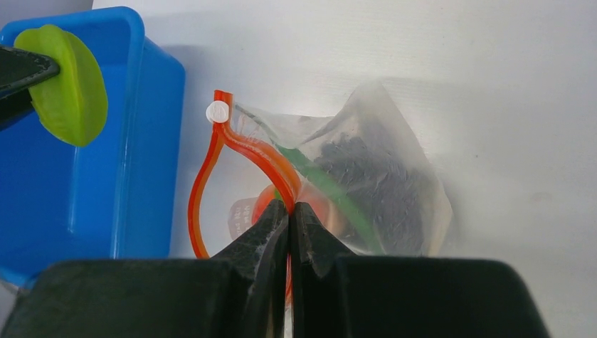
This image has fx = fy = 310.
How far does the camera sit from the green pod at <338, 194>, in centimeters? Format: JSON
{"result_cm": 38.5}

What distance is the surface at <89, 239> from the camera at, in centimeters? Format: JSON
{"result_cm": 54.6}

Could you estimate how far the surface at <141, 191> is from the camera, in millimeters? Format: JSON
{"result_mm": 408}

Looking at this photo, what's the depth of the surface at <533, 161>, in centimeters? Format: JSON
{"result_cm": 33.0}

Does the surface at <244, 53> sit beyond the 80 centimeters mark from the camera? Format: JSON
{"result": false}

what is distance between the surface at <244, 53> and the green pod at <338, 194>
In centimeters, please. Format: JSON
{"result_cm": 25.4}

